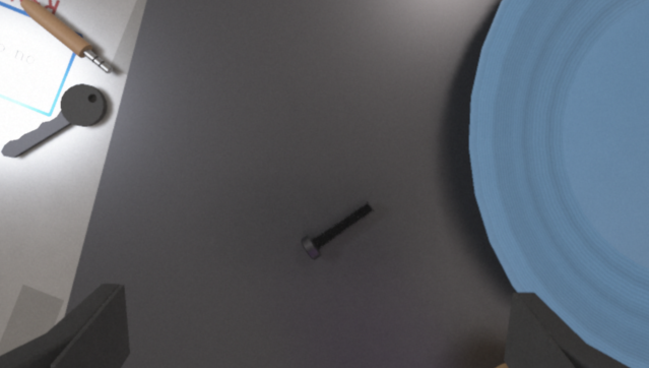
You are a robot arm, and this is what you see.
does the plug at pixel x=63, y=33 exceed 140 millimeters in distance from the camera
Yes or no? Yes
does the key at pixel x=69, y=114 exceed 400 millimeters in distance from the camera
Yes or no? No
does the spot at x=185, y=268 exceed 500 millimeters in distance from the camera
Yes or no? No
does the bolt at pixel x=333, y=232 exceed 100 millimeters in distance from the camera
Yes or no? Yes
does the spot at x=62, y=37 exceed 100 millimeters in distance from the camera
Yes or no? Yes
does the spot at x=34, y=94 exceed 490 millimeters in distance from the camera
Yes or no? No
